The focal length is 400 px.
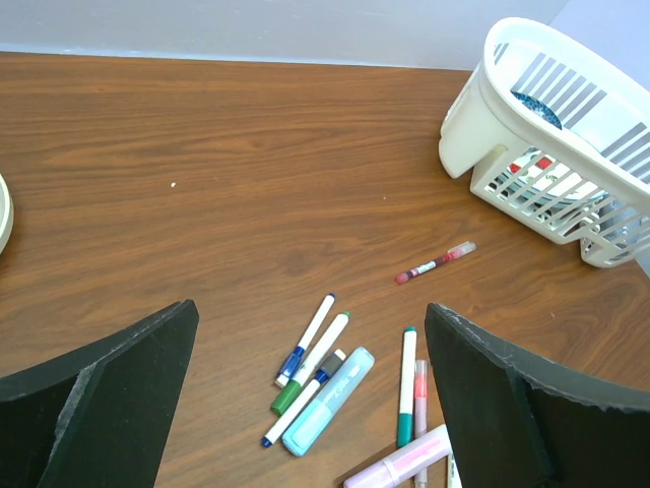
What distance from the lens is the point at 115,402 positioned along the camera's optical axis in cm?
9.2

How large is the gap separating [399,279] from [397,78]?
0.41 meters

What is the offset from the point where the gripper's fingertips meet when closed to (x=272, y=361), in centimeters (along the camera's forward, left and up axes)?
(22.4, 4.7, -8.3)

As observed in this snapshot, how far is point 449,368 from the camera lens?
0.395ft

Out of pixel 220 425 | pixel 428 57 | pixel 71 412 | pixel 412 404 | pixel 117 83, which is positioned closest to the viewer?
pixel 71 412

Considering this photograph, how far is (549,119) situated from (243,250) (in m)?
0.54

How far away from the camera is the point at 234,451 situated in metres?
0.32

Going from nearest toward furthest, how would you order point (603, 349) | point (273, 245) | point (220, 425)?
point (220, 425), point (273, 245), point (603, 349)

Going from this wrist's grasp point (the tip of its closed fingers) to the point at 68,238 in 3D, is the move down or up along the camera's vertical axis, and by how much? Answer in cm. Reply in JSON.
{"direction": "up", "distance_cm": 3.3}

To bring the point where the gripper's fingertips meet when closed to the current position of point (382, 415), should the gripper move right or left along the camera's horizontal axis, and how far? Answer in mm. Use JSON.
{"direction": "right", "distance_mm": 58}

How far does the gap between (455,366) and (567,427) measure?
0.05m

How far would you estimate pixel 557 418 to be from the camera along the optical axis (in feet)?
0.21

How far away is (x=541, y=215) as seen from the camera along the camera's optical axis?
59.7 centimetres

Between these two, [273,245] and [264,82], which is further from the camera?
[264,82]

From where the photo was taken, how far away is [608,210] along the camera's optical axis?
0.60m

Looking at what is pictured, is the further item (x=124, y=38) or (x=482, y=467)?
(x=124, y=38)

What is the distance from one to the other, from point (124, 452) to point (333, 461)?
291 mm

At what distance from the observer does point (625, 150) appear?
704 mm

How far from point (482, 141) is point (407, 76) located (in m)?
0.26

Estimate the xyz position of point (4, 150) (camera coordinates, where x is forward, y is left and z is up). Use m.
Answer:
(0.381, 0.318, 0.094)

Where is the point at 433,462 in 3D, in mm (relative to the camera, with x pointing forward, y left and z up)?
(358, -93, -195)

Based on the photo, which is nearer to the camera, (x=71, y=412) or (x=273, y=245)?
(x=71, y=412)

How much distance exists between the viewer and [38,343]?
312 millimetres

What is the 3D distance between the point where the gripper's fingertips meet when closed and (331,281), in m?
0.29

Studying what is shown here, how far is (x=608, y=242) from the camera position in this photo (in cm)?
56.6

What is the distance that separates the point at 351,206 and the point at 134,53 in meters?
0.34

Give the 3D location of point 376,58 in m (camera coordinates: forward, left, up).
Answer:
(0.689, -0.078, 0.330)
